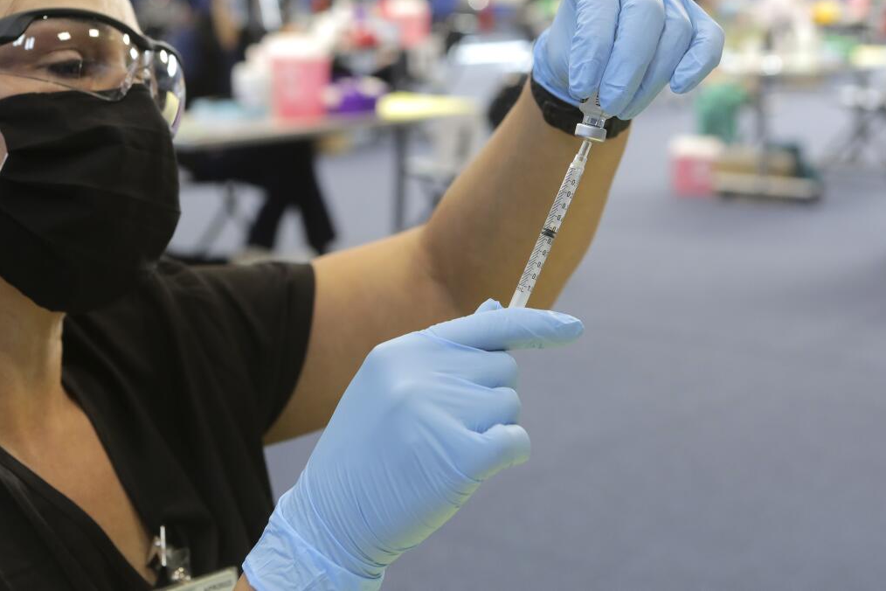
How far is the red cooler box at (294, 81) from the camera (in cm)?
436.3
